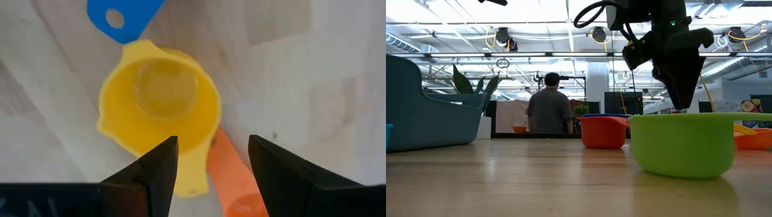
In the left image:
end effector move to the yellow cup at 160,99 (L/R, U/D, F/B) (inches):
1.5 left, 0.2 up, 2.5 forward
